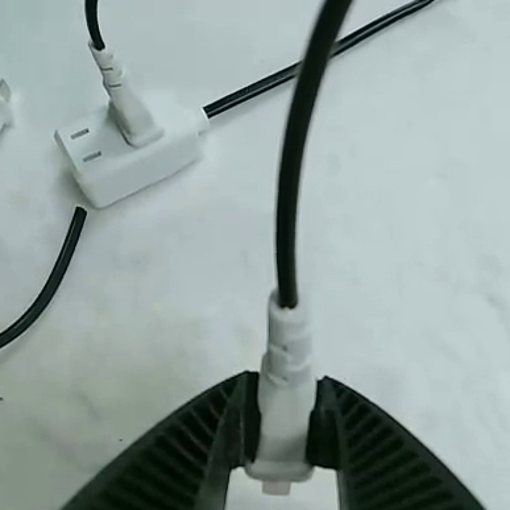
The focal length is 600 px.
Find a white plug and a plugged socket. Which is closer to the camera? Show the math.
White plug: at (285, 381), depth ≈ 12.1 cm
Plugged socket: at (112, 170), depth ≈ 21.7 cm
Depths: 12.1 < 21.7
Answer: white plug
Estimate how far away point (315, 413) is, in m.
0.125
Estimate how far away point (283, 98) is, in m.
0.245
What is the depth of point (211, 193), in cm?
23.4
